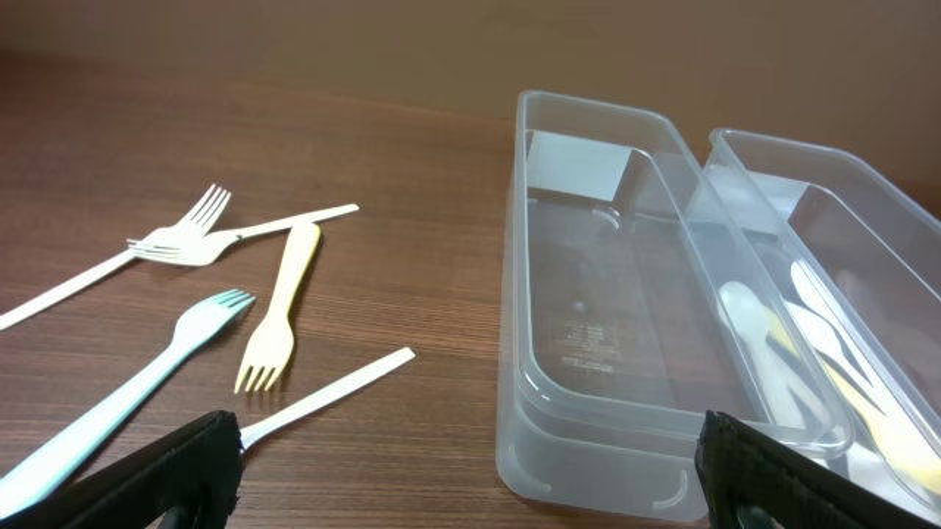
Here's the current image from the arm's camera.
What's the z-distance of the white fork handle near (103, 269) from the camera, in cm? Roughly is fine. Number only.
31
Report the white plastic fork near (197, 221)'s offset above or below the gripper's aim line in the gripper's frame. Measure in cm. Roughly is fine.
down by 5
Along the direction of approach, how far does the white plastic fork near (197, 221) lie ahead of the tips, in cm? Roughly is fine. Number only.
26
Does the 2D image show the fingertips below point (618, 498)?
no
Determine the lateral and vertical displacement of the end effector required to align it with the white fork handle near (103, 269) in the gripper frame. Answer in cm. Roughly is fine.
left by 24, down by 7
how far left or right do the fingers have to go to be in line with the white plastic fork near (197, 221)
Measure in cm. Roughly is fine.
left by 21
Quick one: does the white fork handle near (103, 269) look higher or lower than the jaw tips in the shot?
higher
